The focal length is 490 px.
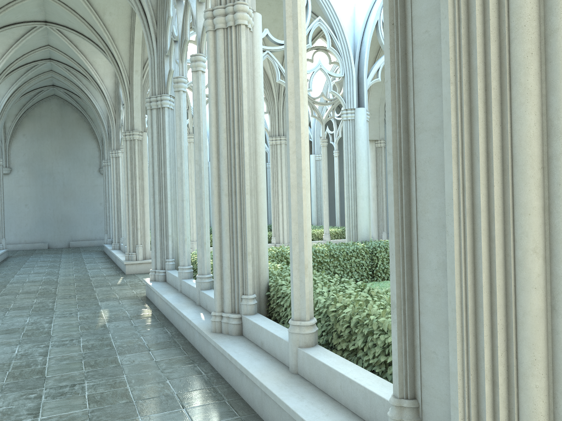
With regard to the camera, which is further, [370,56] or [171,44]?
[370,56]

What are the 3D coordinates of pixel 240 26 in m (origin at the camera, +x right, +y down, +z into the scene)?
(-0.46, -2.06, 5.42)

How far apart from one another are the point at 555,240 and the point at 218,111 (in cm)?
426

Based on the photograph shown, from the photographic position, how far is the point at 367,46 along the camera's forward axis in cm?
1167

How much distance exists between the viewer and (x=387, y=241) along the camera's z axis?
37.7 feet

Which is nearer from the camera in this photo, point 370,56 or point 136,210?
point 136,210

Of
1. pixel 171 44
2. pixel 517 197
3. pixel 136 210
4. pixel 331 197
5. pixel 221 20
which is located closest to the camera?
pixel 517 197

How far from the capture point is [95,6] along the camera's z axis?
12.6 m

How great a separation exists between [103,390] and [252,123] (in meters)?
3.23

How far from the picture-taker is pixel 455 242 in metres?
2.05

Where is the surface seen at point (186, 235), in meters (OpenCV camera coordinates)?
(-1.63, 0.43, 8.36)

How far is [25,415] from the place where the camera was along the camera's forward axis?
4.29 meters

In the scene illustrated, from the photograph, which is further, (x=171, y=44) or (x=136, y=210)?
(x=136, y=210)

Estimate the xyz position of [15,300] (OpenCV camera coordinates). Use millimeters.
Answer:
(-5463, 1859, 10019)

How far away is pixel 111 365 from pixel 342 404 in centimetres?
326

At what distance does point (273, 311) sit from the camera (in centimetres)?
569

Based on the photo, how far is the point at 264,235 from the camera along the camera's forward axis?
574 cm

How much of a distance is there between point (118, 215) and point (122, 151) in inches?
105

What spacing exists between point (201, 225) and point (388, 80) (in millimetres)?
5127

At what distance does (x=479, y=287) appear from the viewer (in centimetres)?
203

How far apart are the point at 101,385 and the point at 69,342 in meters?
1.96

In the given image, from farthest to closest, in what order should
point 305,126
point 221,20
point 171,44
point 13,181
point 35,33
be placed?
1. point 13,181
2. point 35,33
3. point 171,44
4. point 221,20
5. point 305,126

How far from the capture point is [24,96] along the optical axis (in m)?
21.5
